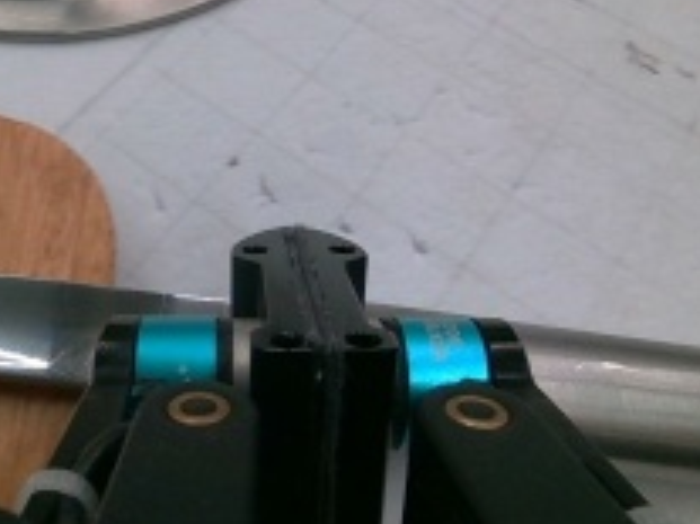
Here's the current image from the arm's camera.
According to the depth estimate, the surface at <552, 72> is 6.6 inches from the camera.
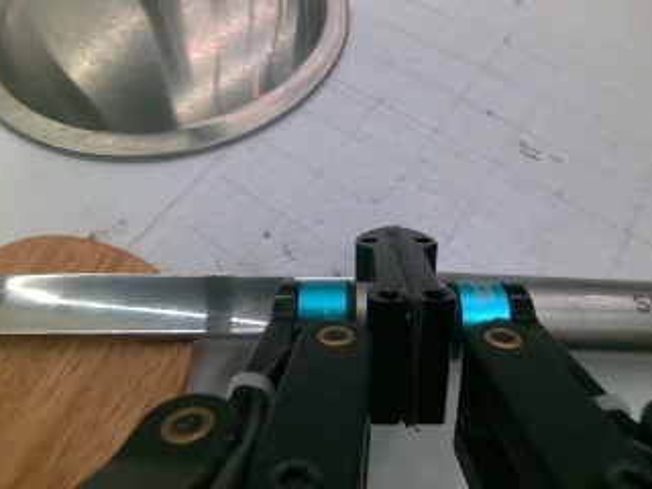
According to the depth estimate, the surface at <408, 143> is 6.1 inches from the camera.
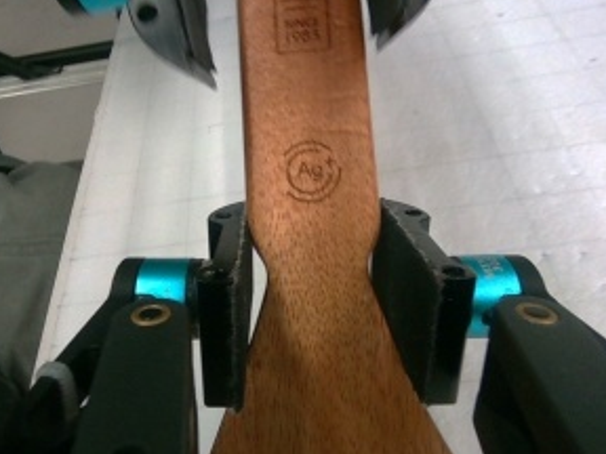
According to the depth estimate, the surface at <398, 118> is 7.5 inches from the camera.
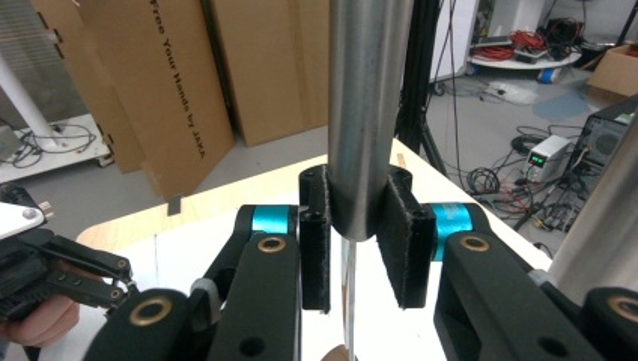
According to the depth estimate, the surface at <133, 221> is 20.9 inches from the camera.
